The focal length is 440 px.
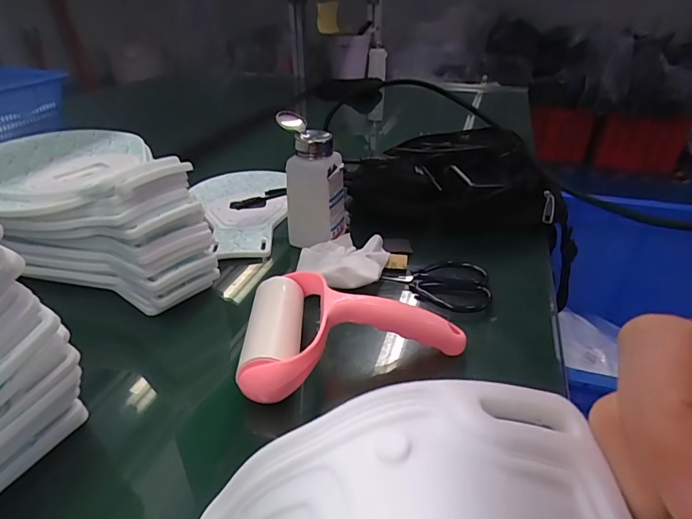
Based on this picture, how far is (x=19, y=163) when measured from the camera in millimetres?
451

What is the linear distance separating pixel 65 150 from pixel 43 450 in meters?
0.336

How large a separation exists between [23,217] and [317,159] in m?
0.274

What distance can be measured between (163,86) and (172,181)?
1471 mm

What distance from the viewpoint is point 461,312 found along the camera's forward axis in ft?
1.348

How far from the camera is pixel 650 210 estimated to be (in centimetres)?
74.8

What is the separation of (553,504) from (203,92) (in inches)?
65.53

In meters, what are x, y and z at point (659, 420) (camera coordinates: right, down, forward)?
(0.064, 0.033, 0.089)

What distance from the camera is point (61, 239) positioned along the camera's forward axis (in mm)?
412

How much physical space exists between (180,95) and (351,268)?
1459 millimetres

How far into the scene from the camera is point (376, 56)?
4.100 ft

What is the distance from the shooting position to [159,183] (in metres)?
0.359

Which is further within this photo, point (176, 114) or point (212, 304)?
point (176, 114)

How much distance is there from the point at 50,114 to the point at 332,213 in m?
0.663

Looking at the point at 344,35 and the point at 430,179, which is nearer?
the point at 430,179

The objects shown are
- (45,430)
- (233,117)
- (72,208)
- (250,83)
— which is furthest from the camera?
(233,117)

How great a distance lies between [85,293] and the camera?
1.472 feet

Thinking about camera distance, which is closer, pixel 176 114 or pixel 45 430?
pixel 45 430

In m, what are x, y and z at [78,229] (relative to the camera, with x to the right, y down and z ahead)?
(-0.237, -0.026, 0.388)

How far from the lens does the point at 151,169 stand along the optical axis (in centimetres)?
35.3

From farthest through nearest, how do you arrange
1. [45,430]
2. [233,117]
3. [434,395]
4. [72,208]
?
[233,117]
[72,208]
[45,430]
[434,395]

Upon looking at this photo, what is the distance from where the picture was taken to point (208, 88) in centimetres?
149.2

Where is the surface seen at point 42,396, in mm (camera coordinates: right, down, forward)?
(-169, 76, 243)
